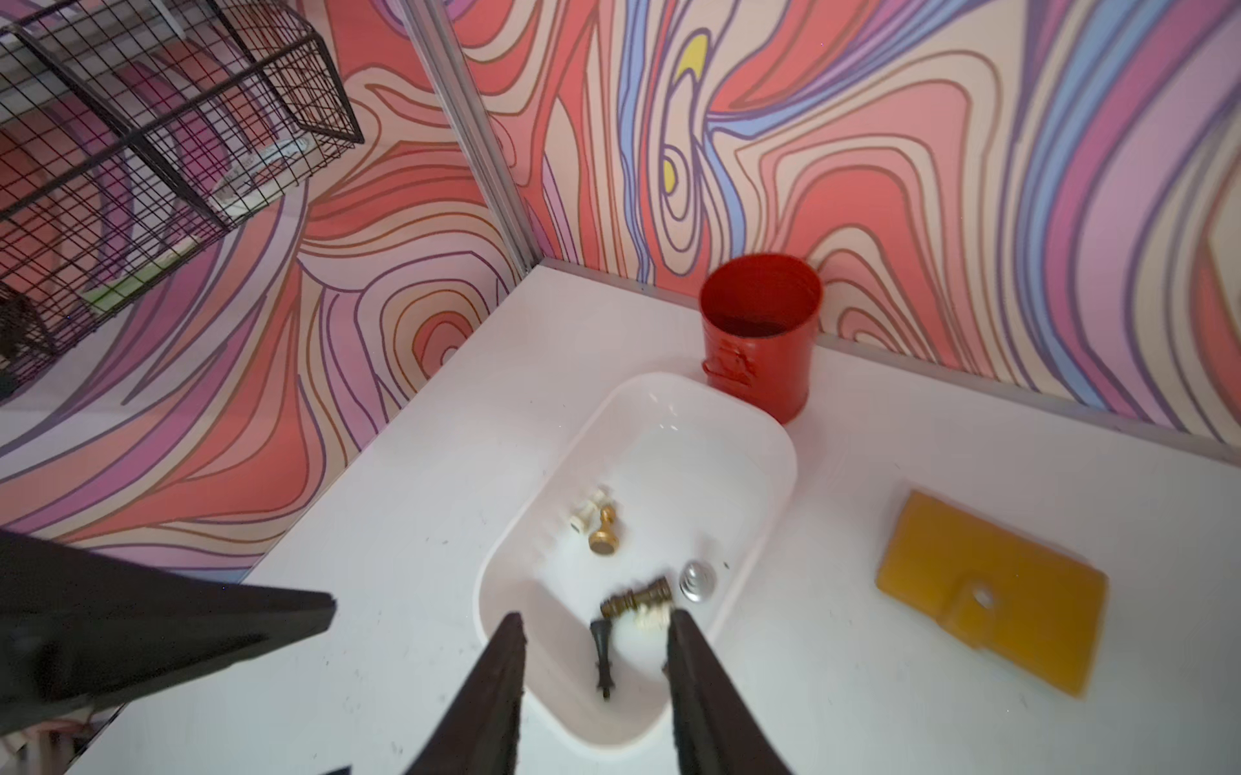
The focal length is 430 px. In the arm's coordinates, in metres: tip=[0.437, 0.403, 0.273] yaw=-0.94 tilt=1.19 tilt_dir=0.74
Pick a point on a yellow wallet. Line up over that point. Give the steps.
Yellow wallet: at (986, 598)
Where the gripper would land: (698, 737)
Gap right in the picture ≈ 0.192 m
Gap up in the picture ≈ 0.063 m
Picture right, in the arm's axes = (cos(yaw), sin(yaw)) = (cos(-0.94), sin(-0.94)) = (0.590, -0.808)
Picture up, in the arm's axes = (-sin(yaw), cos(yaw)) = (0.808, 0.590)
Move = gap right * picture right + gap up * picture up = 0.192 * (0.590, -0.808) + 0.063 * (0.808, 0.590) = (0.164, -0.118) m
Goal = tip + move = (0.437, 0.403) + (0.164, -0.118) = (0.601, 0.285) m
Length of the move = sqrt(0.164^2 + (-0.118)^2) = 0.202 m
Lined up to begin with (within 0.02 m)? 0.202 >= 0.02, so no
